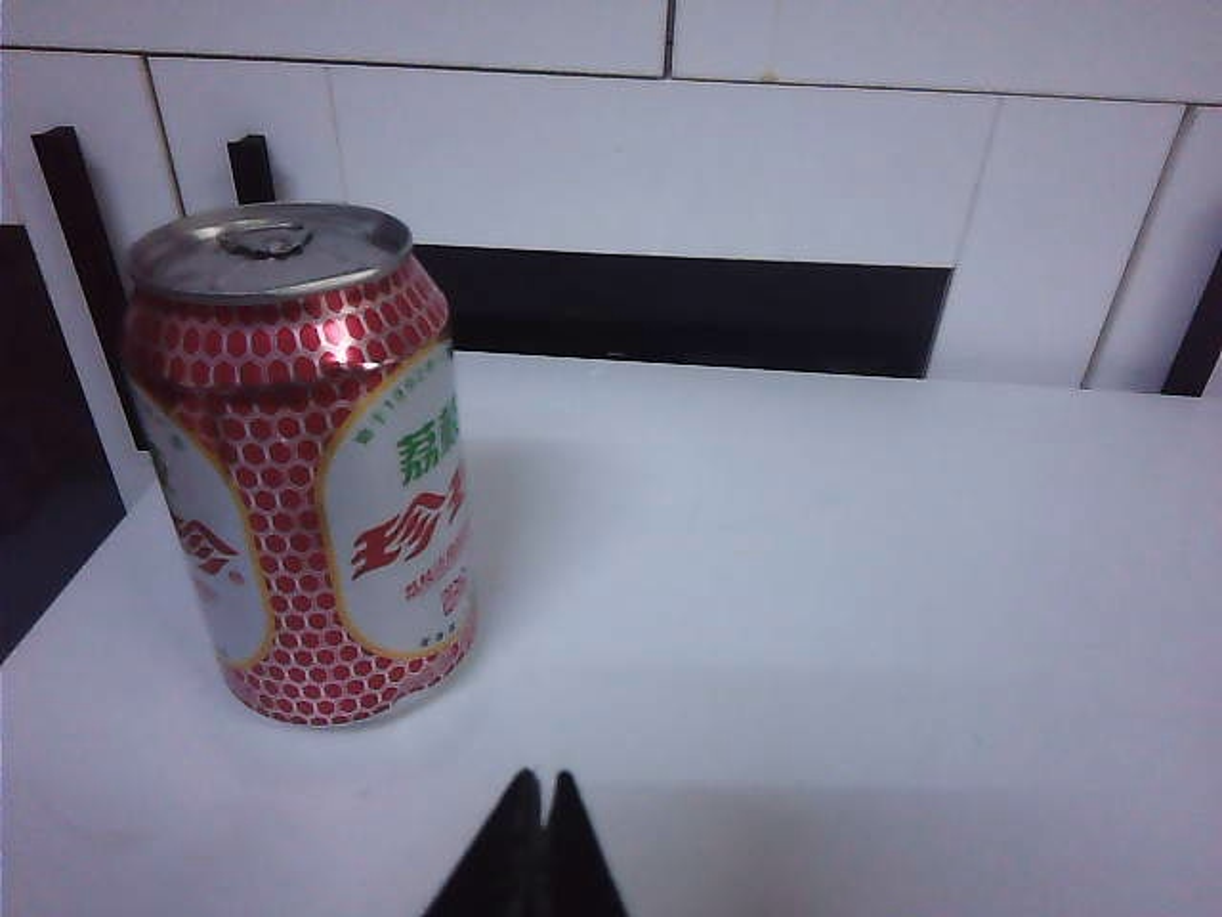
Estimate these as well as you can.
The overall length of the small red honeycomb-patterned drink can works out to 4.7 inches.
Checking the small red honeycomb-patterned drink can against the plain white tabletop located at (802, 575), the farther from the camera turns out to be the plain white tabletop.
